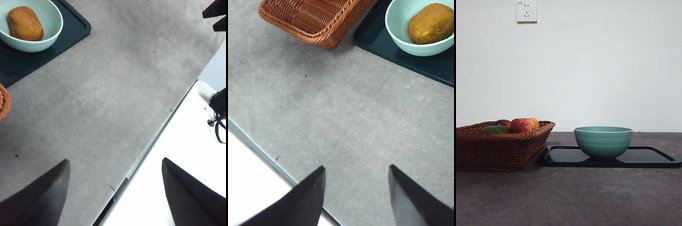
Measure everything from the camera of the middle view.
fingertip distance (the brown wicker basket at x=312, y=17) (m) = 0.424
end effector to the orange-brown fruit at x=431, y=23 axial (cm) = 24.8
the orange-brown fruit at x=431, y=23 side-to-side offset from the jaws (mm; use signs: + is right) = 109
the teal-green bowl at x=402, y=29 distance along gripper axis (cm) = 29.2
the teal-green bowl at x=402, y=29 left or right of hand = right
